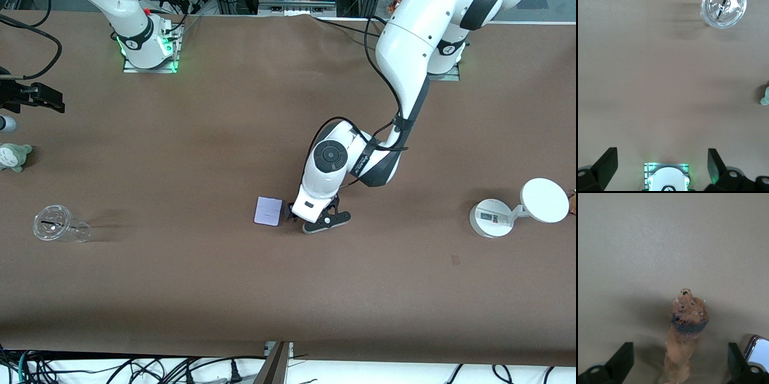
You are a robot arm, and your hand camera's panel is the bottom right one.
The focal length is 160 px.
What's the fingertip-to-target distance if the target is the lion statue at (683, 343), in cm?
2.1 cm.
